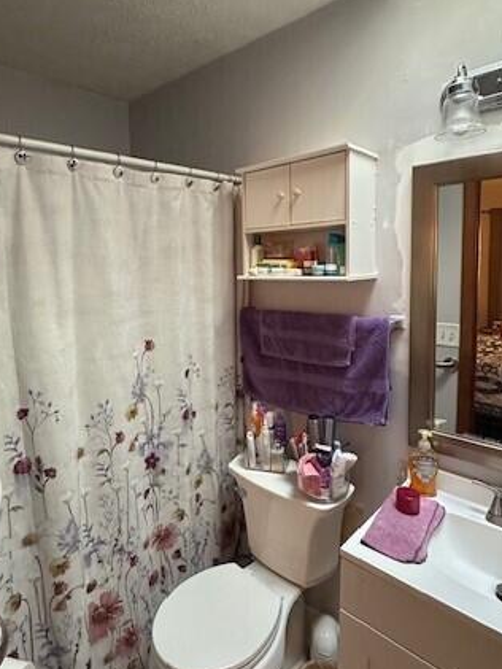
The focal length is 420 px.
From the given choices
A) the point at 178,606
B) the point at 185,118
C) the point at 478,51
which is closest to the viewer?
the point at 478,51

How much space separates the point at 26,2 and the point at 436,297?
64.1 inches

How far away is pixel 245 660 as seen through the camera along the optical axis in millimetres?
1240

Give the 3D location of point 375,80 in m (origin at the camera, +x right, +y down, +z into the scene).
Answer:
(0.40, -0.83, 1.32)

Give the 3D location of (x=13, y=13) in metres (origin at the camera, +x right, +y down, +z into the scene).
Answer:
(-0.82, -1.10, 1.31)

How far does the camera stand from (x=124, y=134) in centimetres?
211

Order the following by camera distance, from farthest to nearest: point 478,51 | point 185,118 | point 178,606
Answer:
point 185,118 → point 178,606 → point 478,51

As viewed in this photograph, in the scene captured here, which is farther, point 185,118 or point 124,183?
point 185,118

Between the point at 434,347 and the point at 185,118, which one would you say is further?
the point at 185,118

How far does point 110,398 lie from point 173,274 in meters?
0.48

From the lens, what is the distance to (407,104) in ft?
4.15

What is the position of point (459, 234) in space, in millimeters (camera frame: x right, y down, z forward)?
(601, -296, 1231)

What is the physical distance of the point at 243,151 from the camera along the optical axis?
1685mm

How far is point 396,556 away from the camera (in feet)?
3.59

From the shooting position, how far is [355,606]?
1.12 metres

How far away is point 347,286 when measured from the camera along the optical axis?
1.50 metres

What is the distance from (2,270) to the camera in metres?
1.09

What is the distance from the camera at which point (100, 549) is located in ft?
4.61

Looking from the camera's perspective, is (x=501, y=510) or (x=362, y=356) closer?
(x=501, y=510)

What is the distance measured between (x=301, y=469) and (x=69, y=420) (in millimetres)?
748

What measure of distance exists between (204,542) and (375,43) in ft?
6.32

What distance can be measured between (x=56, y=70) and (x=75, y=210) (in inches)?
37.9

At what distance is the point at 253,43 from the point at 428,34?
0.69 m
